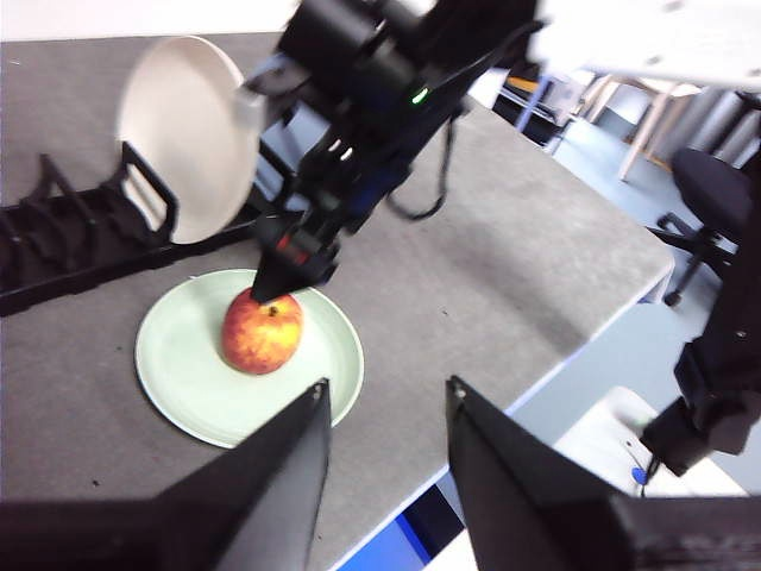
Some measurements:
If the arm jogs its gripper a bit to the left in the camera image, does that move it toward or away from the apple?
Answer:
toward
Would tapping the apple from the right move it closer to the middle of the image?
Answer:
no
